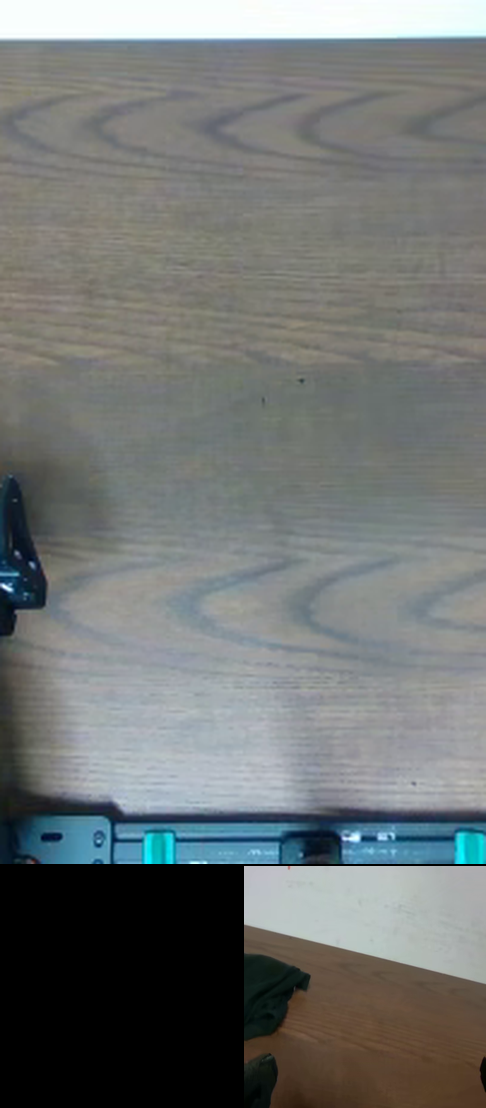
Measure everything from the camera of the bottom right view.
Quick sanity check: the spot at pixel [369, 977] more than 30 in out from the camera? No.
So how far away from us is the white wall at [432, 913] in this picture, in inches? About 21.8 in.
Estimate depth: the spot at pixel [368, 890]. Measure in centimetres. About 53.4 cm.
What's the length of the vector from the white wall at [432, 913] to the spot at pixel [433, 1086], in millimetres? About 428 mm.
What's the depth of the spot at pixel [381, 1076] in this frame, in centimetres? About 29.1 cm.
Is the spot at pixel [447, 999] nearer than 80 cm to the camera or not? Yes.
